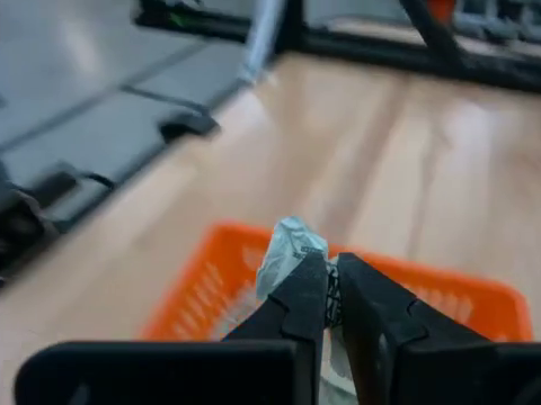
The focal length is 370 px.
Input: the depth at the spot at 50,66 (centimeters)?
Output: 232.0 cm
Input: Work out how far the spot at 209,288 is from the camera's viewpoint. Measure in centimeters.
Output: 18.9 cm
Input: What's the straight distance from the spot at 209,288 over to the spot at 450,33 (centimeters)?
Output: 42.9 cm
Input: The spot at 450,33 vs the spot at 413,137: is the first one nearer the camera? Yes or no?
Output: no
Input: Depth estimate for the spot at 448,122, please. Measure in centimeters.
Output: 37.6 cm
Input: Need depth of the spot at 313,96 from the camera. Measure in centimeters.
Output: 42.8 cm
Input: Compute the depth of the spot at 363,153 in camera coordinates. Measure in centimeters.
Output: 33.7 cm
